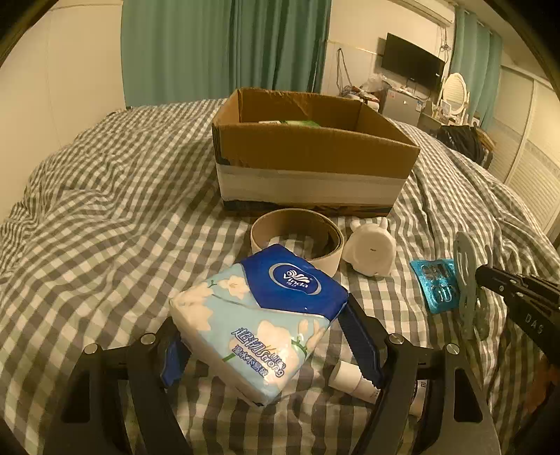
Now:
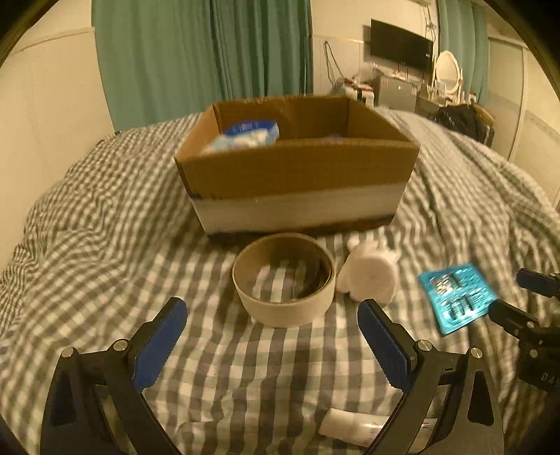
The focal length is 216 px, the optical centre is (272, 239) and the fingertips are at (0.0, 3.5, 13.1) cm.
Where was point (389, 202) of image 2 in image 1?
[389, 195]
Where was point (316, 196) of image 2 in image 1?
[329, 179]
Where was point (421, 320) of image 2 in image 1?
[413, 297]
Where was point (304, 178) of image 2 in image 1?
[324, 161]
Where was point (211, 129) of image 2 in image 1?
[237, 111]
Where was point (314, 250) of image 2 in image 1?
[324, 223]
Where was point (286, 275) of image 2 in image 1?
[296, 244]
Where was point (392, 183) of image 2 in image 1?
[393, 178]
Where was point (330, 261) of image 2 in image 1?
[338, 233]
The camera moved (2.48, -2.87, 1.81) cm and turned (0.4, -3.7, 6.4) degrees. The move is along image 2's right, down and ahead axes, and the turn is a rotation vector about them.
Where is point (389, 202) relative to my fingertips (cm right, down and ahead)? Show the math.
Match in image 1: (389, 195)
Lens distortion: too large to triangulate
Estimated depth ~ 20.0 cm
Right of the camera ~ 12.3 cm
Down from the camera ~ -3.9 cm
Offset = (right, down, depth) - fingertips = (12.3, -3.9, 20.0) - (0.0, 3.5, 13.1) = (12.3, -7.4, 6.9) cm
Between the fingers? no
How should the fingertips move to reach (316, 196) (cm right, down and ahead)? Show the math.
Match in image 1: (329, 179)
Lens distortion: too large to triangulate
Estimated depth ~ 18.3 cm
Right of the camera ~ 3.9 cm
Down from the camera ~ -3.7 cm
Offset = (right, down, depth) - fingertips = (3.9, -3.7, 18.3) - (0.0, 3.5, 13.1) = (3.9, -7.2, 5.2) cm
Between the fingers? no
